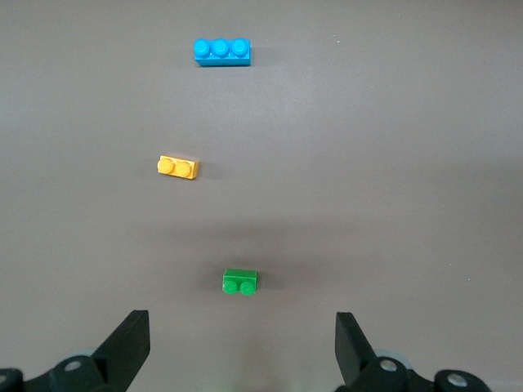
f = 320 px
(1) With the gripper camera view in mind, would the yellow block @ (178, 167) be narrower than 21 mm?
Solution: No.
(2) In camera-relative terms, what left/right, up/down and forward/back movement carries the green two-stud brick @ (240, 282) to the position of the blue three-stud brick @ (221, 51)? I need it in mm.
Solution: Left: 27 mm, then up: 401 mm, then back: 67 mm.
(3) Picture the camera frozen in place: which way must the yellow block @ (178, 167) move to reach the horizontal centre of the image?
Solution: Right.
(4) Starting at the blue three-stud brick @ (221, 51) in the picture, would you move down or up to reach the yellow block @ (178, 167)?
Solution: Down.
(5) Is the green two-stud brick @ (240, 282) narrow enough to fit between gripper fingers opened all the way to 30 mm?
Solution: No.
